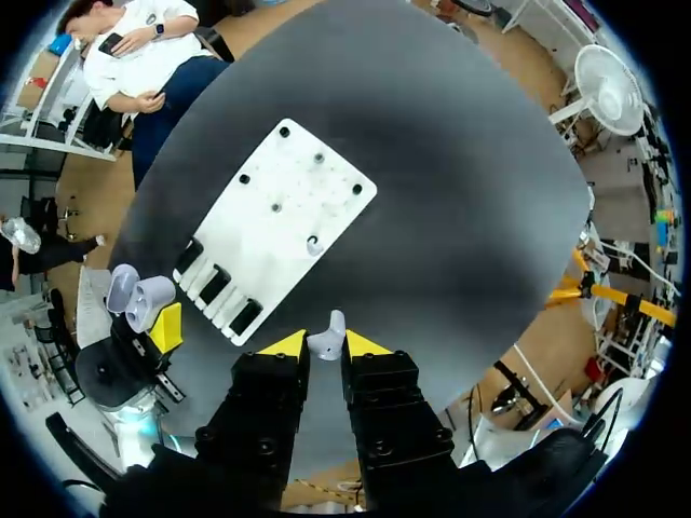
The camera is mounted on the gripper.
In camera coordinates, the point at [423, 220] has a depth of 27 cm.
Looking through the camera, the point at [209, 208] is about 29 cm away.
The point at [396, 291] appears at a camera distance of 28 cm.
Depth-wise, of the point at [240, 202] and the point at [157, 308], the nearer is the point at [157, 308].
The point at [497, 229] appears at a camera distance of 26 cm.
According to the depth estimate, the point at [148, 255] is 31 cm from the camera.
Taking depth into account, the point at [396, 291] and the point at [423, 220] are 10 cm apart.
